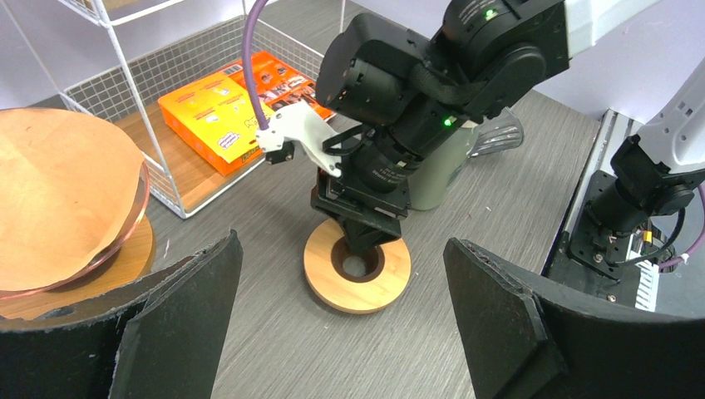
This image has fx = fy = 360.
camera-nearest of the point at (539, 283) and the point at (379, 90) = The point at (539, 283).
camera-nearest of the filter at (59, 183) and the point at (155, 378) = The point at (155, 378).
camera-nearest of the point at (508, 354) and the point at (443, 305) = The point at (508, 354).
line length the point at (624, 296) to the filter at (59, 183) = 0.593 m.
spatial distance the point at (443, 305) to the point at (155, 378) = 0.375 m.
distance from the point at (379, 90) to the point at (539, 283) = 0.183 m.
sensor-to-point at (624, 296) distance = 0.451 m.
